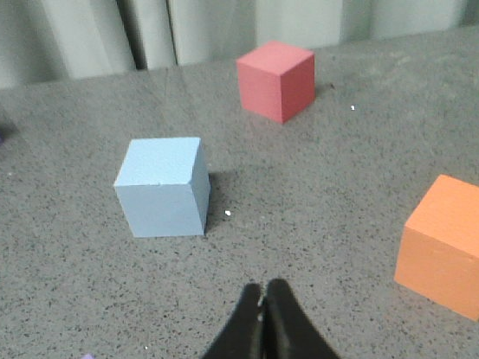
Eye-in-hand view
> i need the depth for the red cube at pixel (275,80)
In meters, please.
About 0.434m.
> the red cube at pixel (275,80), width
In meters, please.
Approximately 0.085m.
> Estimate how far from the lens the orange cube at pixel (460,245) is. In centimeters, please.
25.5cm.
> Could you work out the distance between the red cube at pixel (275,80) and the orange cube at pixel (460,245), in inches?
About 10.0in.
